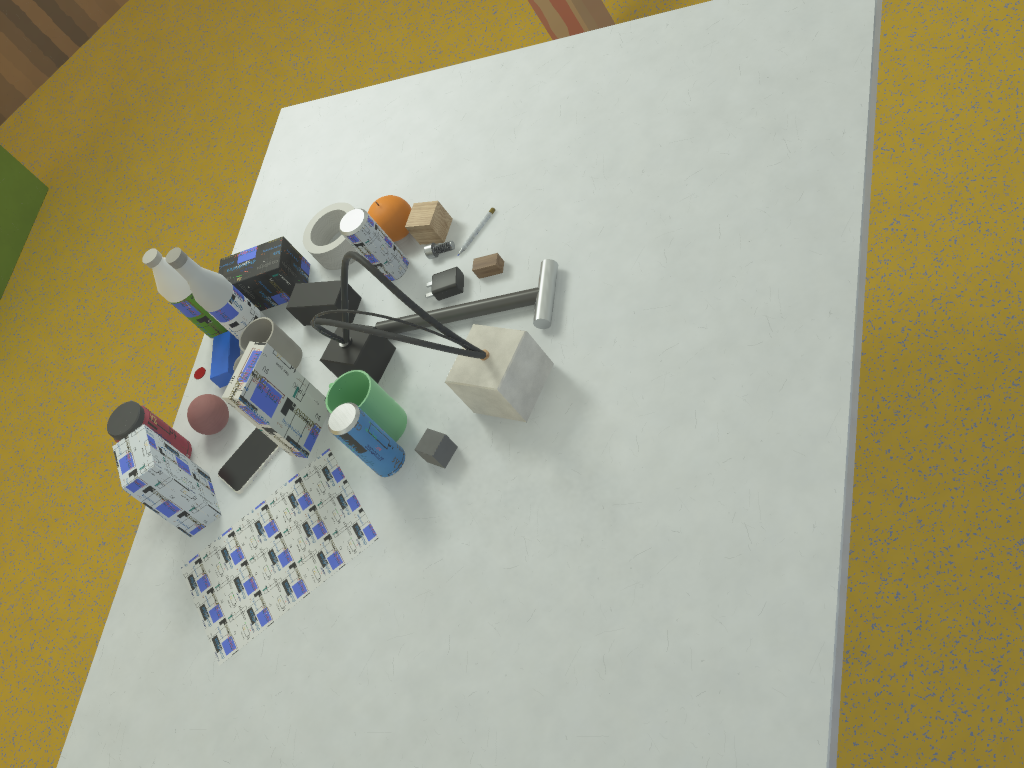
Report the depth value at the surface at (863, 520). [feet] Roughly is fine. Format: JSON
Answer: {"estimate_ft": 9}
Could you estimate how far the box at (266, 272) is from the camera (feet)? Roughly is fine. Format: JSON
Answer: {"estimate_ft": 8}
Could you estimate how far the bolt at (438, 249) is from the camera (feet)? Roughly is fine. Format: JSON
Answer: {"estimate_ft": 7}
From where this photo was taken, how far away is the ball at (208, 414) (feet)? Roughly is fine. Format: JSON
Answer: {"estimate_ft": 7}
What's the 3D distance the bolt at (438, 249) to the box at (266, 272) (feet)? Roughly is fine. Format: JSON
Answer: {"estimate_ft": 1}
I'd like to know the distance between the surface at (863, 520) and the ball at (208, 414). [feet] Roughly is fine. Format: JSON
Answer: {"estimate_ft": 4}
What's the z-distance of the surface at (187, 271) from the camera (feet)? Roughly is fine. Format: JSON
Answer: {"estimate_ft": 7}
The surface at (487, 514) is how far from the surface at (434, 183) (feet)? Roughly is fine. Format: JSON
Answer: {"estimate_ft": 2}
